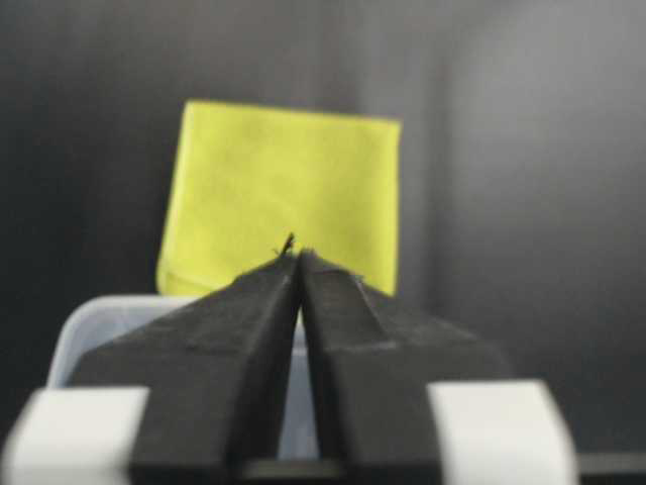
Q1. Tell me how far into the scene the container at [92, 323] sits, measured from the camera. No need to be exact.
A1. 0.35m

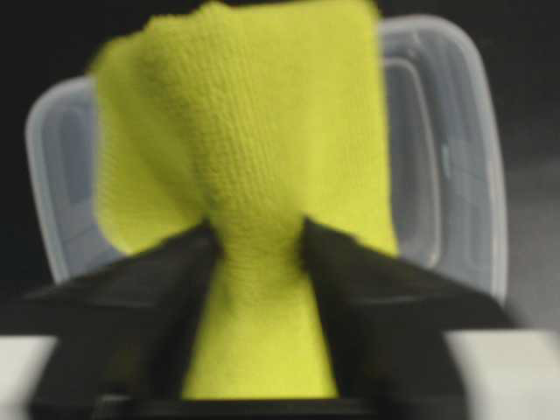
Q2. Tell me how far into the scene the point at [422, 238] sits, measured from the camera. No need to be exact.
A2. 0.31m

